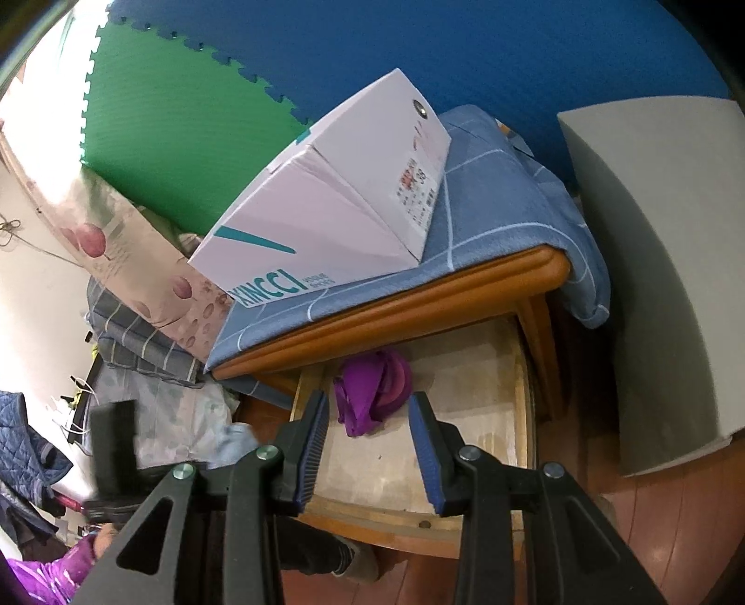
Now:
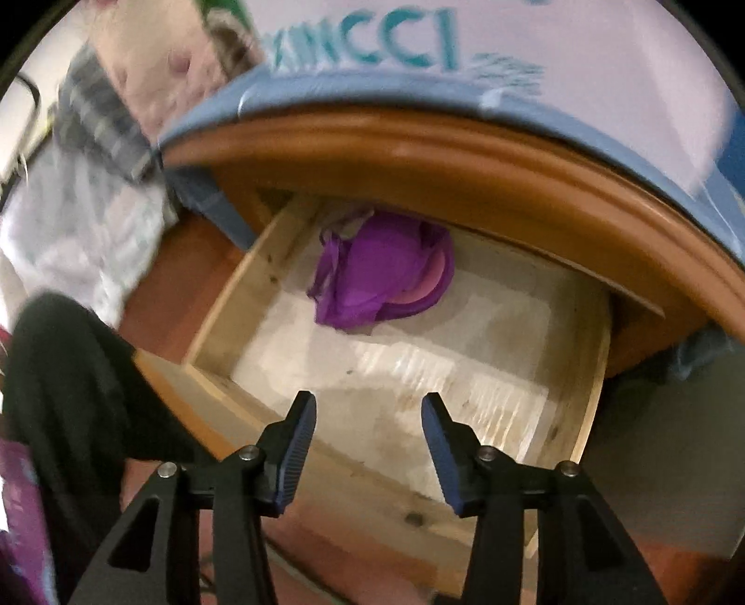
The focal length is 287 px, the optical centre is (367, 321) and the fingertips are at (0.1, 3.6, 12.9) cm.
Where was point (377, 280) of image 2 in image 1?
[362, 396]
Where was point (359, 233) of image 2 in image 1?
[344, 373]
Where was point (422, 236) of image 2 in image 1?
[379, 356]
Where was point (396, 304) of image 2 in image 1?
[388, 403]
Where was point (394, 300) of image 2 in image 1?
[384, 401]
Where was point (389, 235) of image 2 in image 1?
[361, 365]
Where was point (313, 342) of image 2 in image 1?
[353, 449]
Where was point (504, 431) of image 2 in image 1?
[490, 448]
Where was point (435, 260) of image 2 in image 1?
[393, 365]
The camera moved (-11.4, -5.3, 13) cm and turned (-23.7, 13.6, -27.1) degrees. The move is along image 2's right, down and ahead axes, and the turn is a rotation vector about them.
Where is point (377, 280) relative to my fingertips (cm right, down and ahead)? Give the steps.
Match in image 1: (362, 396)
Lens distortion: small
With the camera's turn undone = (362, 396) rotated by (23.7, -13.6, 27.1) degrees = (288, 252)
Parallax in x = 288 − 377 = -89 px
Pixels from centre = 288 − 367 = -79 px
Depth = (focal length × move right − pixels from centre × move ahead) / parallax = (287 × (-11.4) − (-79) × 13) / (-89) = (-3271.8 − (-1027)) / (-89) = -2244.8 / (-89) = 25.2 cm
Right of the camera = (x − centre x) × depth / focal length = (377 − 367) × 25.2 / 287 = 0.9 cm
Down from the camera = (y − centre y) × depth / focal length = (280 − 321) × 25.2 / 287 = -3.6 cm
Offset = (right, down, depth) − fingertips = (0.9, -3.6, 25.2) − (0.1, 3.6, 12.9) = (0.8, -7.2, 12.3) cm
If I closed now, would that point be between the fingertips? no
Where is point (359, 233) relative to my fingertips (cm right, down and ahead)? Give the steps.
Match in image 1: (344, 373)
Lens distortion: small
With the camera's turn undone = (344, 373) rotated by (23.7, -13.6, 27.1) degrees = (279, 221)
Parallax in x = 279 − 359 = -80 px
Pixels from centre = 279 − 367 = -88 px
Depth = (focal length × move right − pixels from centre × move ahead) / parallax = (287 × (-11.4) − (-88) × 13) / (-80) = (-3271.8 − (-1144)) / (-80) = -2127.8 / (-80) = 26.6 cm
Right of the camera ≈ -0.8 cm
Down from the camera ≈ -8.4 cm
Offset = (right, down, depth) − fingertips = (-0.8, -8.4, 26.6) − (0.1, 3.6, 12.9) = (-0.9, -12.0, 13.7) cm
If I closed now, would that point be between the fingertips? no
